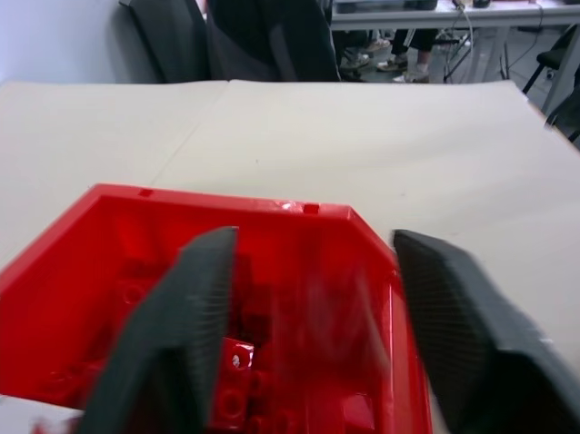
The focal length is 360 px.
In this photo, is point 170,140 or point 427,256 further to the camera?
point 170,140

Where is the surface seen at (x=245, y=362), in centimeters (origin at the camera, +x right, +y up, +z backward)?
(-1.9, -6.3, -15.5)

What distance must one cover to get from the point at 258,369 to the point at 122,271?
111 millimetres

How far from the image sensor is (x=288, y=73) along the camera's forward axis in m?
0.83

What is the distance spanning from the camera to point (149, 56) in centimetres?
92.4

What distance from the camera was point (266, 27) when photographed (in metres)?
0.80

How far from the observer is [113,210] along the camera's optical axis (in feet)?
0.67

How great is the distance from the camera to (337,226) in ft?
0.58

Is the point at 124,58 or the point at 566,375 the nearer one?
the point at 566,375

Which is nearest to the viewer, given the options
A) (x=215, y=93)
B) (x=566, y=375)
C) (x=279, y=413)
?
(x=566, y=375)

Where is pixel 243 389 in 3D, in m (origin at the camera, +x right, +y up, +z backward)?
(-0.019, -0.072, -0.148)

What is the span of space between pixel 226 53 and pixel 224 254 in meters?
0.93

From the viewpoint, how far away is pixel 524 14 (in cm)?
113.1

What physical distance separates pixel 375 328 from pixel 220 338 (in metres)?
0.11

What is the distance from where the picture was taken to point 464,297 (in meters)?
0.07

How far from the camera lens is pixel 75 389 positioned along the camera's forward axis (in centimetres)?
16.4

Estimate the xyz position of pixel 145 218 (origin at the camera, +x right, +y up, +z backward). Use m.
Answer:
(-0.083, -0.001, -0.204)

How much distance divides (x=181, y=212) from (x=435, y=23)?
50.95 inches

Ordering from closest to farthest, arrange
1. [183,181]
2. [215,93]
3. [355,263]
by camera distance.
[355,263] < [183,181] < [215,93]

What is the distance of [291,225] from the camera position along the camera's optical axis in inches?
7.24

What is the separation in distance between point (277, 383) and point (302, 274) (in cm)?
6.0

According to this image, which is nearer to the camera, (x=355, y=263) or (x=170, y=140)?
(x=355, y=263)

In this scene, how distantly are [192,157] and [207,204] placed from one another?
0.23 metres
